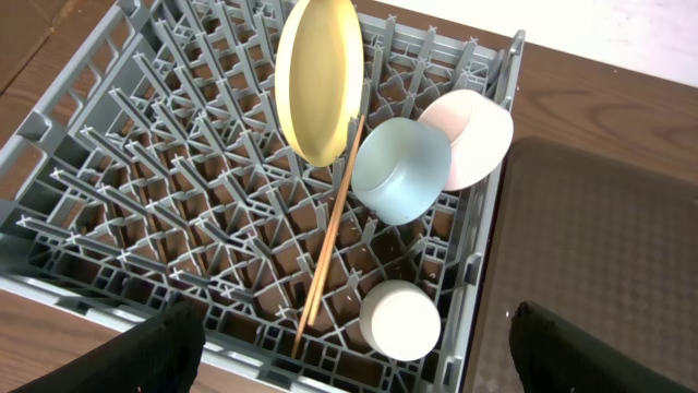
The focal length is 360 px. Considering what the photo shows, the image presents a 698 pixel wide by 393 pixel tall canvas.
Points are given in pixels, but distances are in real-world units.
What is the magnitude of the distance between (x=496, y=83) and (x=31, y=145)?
0.573 meters

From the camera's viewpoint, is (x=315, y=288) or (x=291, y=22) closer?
(x=291, y=22)

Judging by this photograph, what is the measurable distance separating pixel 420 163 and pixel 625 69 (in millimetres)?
459

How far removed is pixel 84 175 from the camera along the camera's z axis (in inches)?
17.09

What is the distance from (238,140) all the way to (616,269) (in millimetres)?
505

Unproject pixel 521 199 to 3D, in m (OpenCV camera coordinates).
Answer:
(0.224, 0.003, 0.465)

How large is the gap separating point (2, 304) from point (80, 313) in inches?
7.04

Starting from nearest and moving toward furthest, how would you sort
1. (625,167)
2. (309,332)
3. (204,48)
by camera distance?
(309,332) < (204,48) < (625,167)

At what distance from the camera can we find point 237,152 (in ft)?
1.514

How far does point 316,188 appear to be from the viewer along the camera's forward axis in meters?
0.449

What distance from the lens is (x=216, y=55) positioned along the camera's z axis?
0.509 metres

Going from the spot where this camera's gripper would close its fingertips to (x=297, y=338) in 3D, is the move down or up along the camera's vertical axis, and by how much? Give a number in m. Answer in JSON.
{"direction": "down", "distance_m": 0.116}

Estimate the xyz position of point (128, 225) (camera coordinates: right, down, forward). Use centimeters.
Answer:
(-26.9, 3.4, 42.3)

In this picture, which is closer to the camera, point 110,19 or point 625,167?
point 110,19

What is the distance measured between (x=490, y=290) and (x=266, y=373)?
26.8 cm

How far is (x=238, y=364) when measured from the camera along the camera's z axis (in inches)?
11.87

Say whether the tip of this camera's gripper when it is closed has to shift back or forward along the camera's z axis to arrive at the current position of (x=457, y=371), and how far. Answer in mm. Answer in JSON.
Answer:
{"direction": "forward", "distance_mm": 211}

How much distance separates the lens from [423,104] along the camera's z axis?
49.4cm

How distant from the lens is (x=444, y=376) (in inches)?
12.34

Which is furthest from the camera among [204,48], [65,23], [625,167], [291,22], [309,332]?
[65,23]

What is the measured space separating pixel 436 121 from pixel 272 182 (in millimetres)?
212

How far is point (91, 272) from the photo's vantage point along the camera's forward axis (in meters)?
0.403

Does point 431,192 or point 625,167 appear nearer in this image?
point 431,192

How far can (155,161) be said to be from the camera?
0.410m

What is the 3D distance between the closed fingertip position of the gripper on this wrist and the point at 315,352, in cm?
31.9

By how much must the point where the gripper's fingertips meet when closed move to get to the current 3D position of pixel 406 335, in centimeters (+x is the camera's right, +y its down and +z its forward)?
(4.5, 7.9, 19.1)

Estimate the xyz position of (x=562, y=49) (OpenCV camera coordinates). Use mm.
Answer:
(338, -236, 564)
